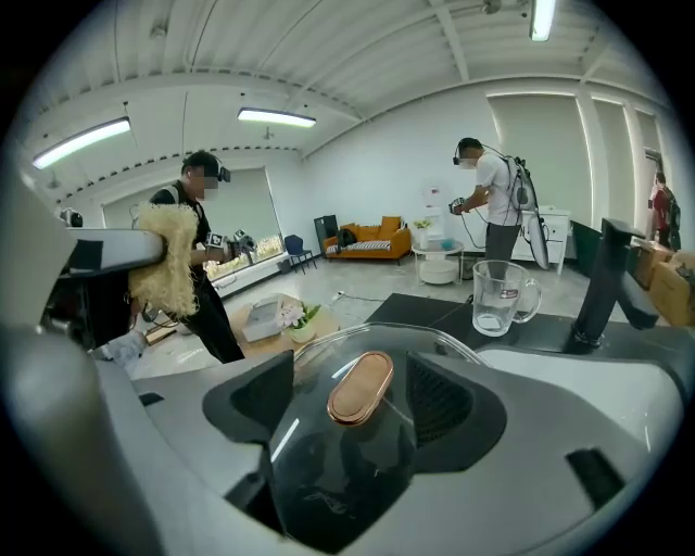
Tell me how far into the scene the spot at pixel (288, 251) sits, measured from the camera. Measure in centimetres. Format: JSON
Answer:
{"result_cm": 337}
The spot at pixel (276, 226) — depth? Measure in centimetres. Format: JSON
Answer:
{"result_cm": 358}
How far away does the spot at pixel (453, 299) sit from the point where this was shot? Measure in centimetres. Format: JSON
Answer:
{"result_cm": 147}
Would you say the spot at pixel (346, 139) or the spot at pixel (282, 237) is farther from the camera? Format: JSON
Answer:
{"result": "spot at pixel (282, 237)"}
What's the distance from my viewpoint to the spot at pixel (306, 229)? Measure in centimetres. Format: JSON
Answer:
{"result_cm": 402}
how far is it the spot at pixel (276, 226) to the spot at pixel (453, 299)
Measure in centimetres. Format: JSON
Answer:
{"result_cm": 370}
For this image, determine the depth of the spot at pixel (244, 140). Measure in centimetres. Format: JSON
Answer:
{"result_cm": 232}
